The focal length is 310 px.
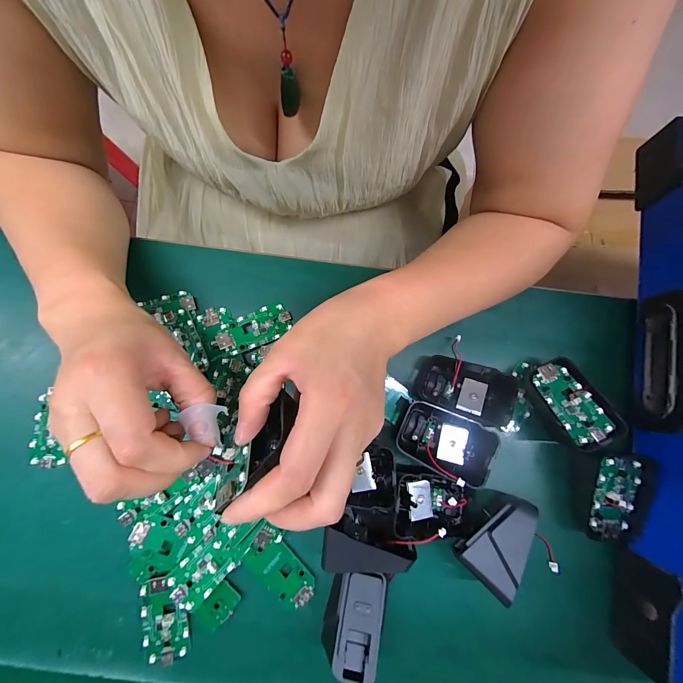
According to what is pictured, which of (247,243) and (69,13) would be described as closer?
(69,13)

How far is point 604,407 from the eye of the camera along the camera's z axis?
9.44 inches

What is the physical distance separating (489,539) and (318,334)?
7.76 inches

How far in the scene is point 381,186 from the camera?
9.53 inches

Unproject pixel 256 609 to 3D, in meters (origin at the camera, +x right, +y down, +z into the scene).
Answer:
(-0.065, 0.206, 0.238)

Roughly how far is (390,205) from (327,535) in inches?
11.85

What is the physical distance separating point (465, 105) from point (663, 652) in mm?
377

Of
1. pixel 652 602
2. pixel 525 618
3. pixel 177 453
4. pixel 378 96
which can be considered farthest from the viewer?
pixel 525 618

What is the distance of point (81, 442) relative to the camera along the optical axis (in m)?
0.134

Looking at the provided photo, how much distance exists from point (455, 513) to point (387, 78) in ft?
0.990

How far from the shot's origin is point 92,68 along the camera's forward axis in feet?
0.626

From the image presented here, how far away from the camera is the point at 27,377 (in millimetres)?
264

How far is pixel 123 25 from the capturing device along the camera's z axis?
155 mm

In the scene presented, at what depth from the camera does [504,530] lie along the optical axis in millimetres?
220

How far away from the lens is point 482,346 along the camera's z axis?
0.945 ft

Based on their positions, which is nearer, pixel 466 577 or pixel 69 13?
pixel 69 13

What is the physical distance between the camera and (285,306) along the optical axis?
277mm

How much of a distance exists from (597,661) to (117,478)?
0.364 m

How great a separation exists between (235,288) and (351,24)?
0.200 meters

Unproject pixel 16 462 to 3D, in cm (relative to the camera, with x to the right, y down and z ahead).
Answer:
(-26.4, 9.8, 25.0)

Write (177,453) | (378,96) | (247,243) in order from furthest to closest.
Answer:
1. (247,243)
2. (378,96)
3. (177,453)

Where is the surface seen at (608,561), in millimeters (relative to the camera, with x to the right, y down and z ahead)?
(209, 172, 242)

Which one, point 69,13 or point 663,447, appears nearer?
point 69,13
